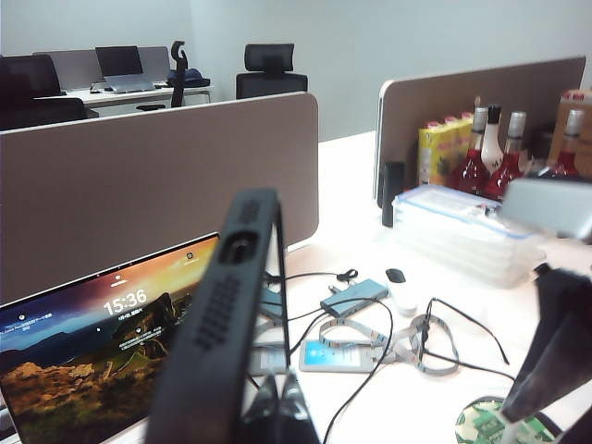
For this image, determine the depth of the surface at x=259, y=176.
81.5 centimetres
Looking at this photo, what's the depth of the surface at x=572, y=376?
23.5 centimetres
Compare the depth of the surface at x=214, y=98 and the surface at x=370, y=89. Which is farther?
the surface at x=214, y=98
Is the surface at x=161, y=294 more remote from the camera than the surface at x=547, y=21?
nope
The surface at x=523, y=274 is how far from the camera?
81.9 centimetres
